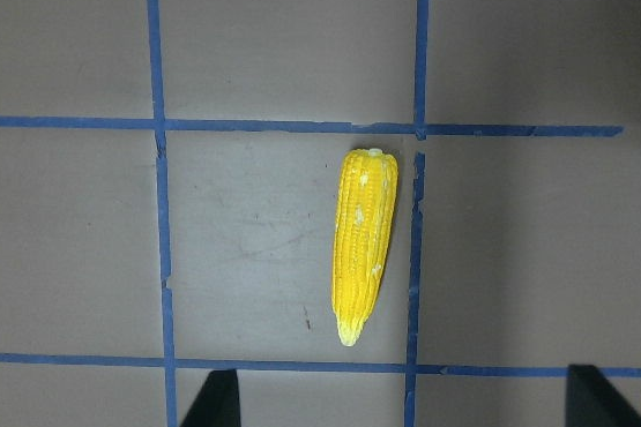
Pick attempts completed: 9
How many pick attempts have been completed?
A total of 9 pick attempts have been completed.
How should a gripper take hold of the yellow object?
It should close gently around the middle of the object, across its narrower dimension, before lifting.
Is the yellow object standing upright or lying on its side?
It is lying on its side on the flat surface.
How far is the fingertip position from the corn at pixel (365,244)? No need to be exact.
294 millimetres.
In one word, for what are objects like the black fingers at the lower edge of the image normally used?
Gripping
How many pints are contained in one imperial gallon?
Eight pints
